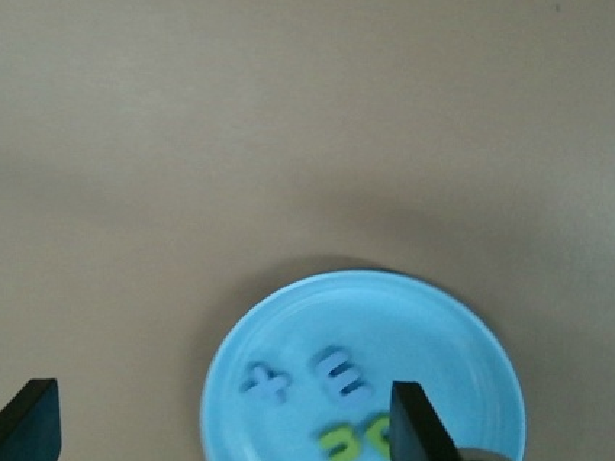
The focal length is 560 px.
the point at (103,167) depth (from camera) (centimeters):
37
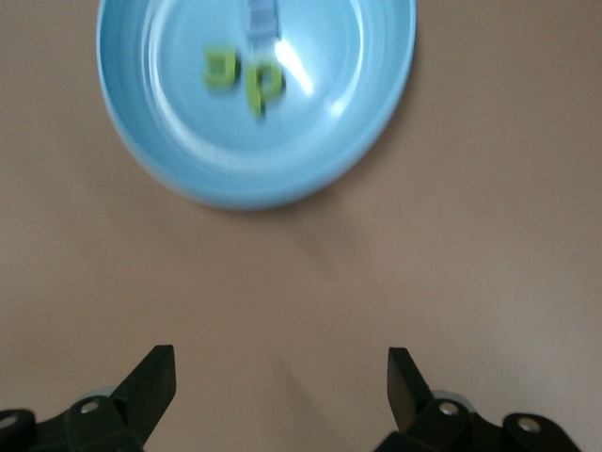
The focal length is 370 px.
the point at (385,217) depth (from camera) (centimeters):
23
